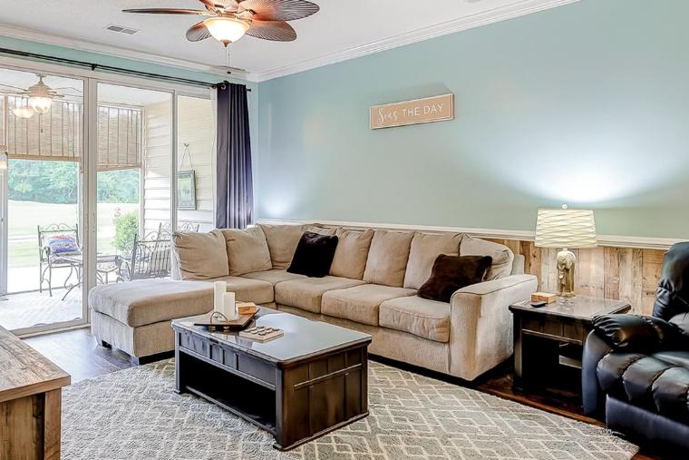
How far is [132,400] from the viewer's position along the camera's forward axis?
3.19 metres

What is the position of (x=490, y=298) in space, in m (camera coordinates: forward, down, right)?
(3.47, 0.44, 0.94)

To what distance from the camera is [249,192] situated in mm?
6152

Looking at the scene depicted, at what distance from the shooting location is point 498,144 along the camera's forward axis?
4.25m

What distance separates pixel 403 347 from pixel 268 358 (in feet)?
4.63

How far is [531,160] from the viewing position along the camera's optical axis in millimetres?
4069

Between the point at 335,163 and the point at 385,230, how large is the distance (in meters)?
1.00

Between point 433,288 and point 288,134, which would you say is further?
point 288,134

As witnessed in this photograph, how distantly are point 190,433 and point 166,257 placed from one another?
10.2 ft

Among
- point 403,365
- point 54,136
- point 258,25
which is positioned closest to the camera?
point 258,25

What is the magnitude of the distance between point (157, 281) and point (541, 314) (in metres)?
3.04

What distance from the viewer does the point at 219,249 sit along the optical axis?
4.90m

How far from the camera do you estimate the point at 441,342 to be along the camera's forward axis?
3555 mm

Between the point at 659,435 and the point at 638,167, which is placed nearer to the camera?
the point at 659,435

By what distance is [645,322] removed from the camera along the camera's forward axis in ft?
9.43

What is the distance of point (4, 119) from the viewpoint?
4.47 meters

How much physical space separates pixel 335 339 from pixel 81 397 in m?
1.65

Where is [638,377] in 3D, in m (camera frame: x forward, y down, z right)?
(2.57, 0.69, 1.38)

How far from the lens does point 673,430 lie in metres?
2.48

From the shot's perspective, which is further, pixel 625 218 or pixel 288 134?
pixel 288 134

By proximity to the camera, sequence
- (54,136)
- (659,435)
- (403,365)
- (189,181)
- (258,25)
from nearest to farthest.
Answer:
(659,435) < (258,25) < (403,365) < (54,136) < (189,181)

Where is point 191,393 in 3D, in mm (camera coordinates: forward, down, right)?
(3294, 1021, -962)

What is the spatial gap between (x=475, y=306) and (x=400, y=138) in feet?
6.76
